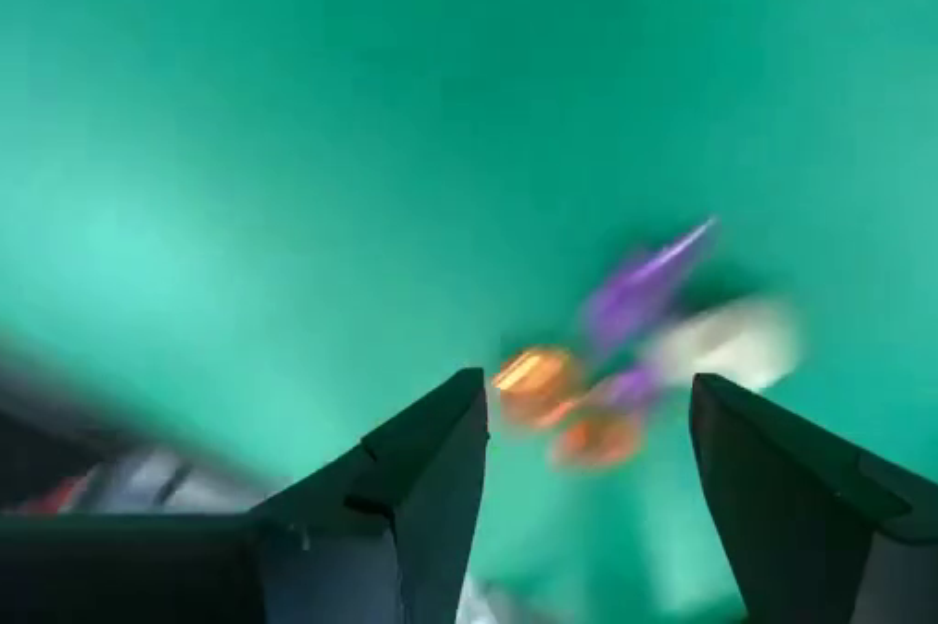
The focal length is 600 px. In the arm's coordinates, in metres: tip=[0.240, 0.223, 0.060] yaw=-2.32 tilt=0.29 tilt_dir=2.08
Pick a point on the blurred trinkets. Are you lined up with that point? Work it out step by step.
Blurred trinkets: pixel (632, 355)
Where the gripper would land: (598, 254)
Gap right in the image ≈ 0.011 m
Gap up in the image ≈ -0.036 m
Image right, in the arm's axes = (cos(yaw), sin(yaw)) = (cos(-2.32), sin(-2.32)) = (-0.681, -0.732)
Image up, in the arm's axes = (-sin(yaw), cos(yaw)) = (0.732, -0.681)
Move = gap right × image right + gap up × image up = 0.011 × (-0.681, -0.732) + (-0.036) × (0.732, -0.681) = (-0.034, 0.016) m
Goal = tip + move = (0.240, 0.223) + (-0.034, 0.016) = (0.206, 0.239) m
Distance to move = √((-0.034)² + 0.016²) = 0.038 m
Lined up (within 0.02 m)? 0.038 ≥ 0.02, so no
